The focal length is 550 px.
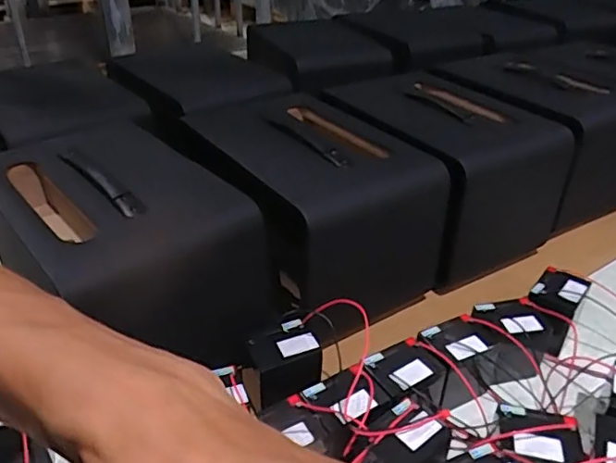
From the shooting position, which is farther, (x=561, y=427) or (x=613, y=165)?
(x=613, y=165)

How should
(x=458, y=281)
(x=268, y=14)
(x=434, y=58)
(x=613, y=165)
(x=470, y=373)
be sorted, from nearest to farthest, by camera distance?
1. (x=470, y=373)
2. (x=458, y=281)
3. (x=613, y=165)
4. (x=434, y=58)
5. (x=268, y=14)

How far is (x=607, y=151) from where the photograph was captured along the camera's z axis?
41.45 inches

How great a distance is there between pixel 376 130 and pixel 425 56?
513 millimetres

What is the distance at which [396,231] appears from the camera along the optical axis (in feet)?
2.59

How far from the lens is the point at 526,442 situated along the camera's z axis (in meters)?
0.61

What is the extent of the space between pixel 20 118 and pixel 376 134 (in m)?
0.64

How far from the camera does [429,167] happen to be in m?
0.82

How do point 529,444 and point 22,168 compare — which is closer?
point 529,444

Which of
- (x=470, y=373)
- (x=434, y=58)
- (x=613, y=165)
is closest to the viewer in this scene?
(x=470, y=373)

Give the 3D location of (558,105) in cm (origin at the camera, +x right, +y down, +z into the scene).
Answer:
(48.2, -24.3, 106.0)

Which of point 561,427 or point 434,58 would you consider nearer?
point 561,427

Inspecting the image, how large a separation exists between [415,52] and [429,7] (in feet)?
1.94

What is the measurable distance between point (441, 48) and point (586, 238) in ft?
2.09

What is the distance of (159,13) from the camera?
247.3cm

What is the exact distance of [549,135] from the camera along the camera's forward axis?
0.87m

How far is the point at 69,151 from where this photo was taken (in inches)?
32.65

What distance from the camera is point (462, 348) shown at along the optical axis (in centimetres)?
74.1

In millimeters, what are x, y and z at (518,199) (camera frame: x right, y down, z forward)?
(351, -53, 920)

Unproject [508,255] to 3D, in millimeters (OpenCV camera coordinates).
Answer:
(368, 43, 1013)

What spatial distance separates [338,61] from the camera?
4.478 feet

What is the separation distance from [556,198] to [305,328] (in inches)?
20.93

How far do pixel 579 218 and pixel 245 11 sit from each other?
1.84 meters
